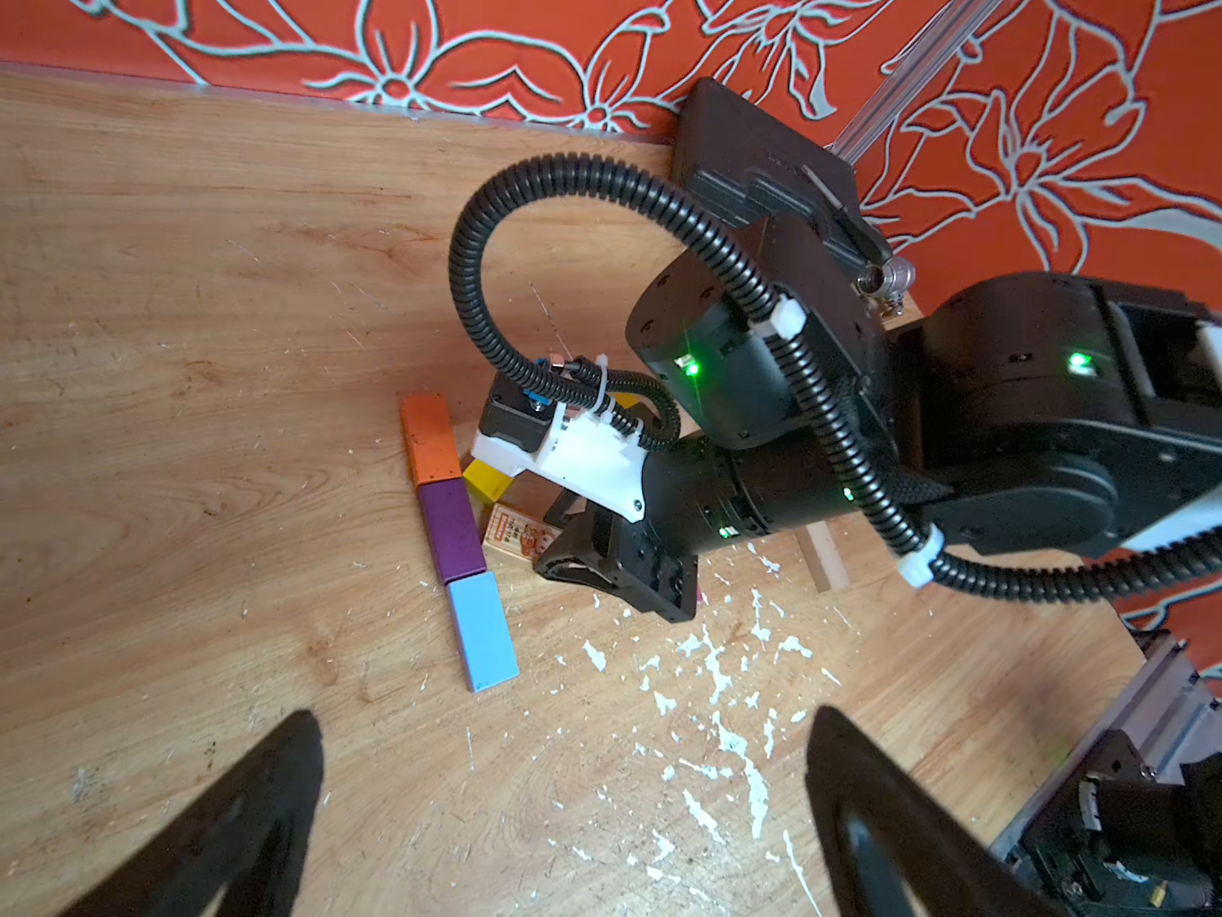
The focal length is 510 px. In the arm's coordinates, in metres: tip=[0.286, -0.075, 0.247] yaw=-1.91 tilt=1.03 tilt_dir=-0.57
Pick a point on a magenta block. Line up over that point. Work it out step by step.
Magenta block: at (451, 526)
Where the gripper would land: (418, 747)
Error right in the picture ≈ 0.004 m
Error up in the picture ≈ 0.115 m
Picture right, in the arm's axes = (cos(yaw), sin(yaw)) = (cos(-1.91), sin(-1.91)) = (-0.333, -0.943)
Picture up, in the arm's axes = (-sin(yaw), cos(yaw)) = (0.943, -0.333)
Move = error right × picture right + error up × picture up = 0.004 × (-0.333, -0.943) + 0.115 × (0.943, -0.333) = (0.107, -0.042) m
Goal = tip + move = (0.286, -0.075) + (0.107, -0.042) = (0.393, -0.117) m
Distance to move = √(0.107² + (-0.042)²) = 0.115 m
Lined up to begin with (within 0.02 m)? 0.115 ≥ 0.02, so no
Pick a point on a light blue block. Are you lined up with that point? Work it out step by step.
Light blue block: at (487, 647)
Where the gripper would land: (418, 747)
Error right in the picture ≈ 0.033 m
Error up in the picture ≈ 0.048 m
Picture right, in the arm's axes = (cos(yaw), sin(yaw)) = (cos(-1.91), sin(-1.91)) = (-0.333, -0.943)
Picture up, in the arm's axes = (-sin(yaw), cos(yaw)) = (0.943, -0.333)
Move = error right × picture right + error up × picture up = 0.033 × (-0.333, -0.943) + 0.048 × (0.943, -0.333) = (0.034, -0.047) m
Goal = tip + move = (0.286, -0.075) + (0.034, -0.047) = (0.320, -0.122) m
Distance to move = √(0.034² + (-0.047)²) = 0.058 m
Lined up (within 0.02 m)? 0.058 ≥ 0.02, so no
